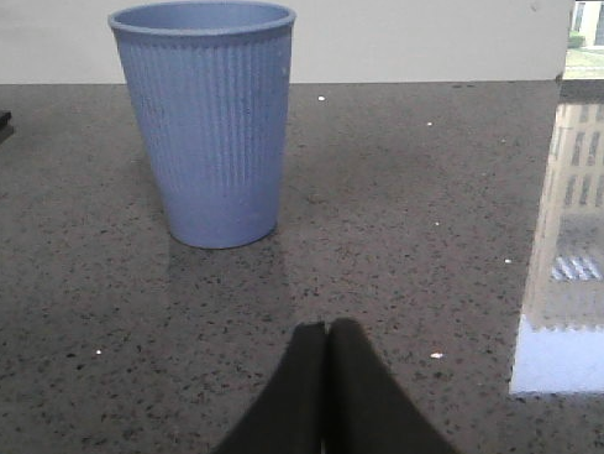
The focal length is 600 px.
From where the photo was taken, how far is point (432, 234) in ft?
1.012

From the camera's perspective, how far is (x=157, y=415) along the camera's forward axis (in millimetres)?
207

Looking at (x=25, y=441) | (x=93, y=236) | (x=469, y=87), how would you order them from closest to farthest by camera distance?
(x=25, y=441) < (x=93, y=236) < (x=469, y=87)

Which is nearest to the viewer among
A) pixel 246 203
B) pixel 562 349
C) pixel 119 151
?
pixel 562 349

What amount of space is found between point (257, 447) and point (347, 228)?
24.9 cm

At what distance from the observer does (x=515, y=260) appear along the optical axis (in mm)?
285

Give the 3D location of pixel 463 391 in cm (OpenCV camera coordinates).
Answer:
(5.7, 5.7, 21.2)

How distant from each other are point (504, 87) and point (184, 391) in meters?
0.425

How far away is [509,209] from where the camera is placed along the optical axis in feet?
1.083

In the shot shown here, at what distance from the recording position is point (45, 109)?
502 mm

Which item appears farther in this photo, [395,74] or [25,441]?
[395,74]

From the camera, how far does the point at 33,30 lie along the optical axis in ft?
1.785

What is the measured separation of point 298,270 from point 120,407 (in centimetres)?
10.0

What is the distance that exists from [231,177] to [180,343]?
0.079 metres

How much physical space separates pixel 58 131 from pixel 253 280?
25.8 centimetres

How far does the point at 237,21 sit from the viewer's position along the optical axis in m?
0.308

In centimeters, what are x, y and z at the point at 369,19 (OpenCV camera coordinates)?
(6.0, -18.4, 52.8)

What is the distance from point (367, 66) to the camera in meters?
0.549

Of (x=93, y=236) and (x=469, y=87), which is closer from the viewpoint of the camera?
(x=93, y=236)

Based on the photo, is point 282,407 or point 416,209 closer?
point 282,407

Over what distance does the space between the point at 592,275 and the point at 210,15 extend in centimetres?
22.4

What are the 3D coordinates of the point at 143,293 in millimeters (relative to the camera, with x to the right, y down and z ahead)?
(-68, 29, 269)

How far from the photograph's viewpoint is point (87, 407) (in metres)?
0.212
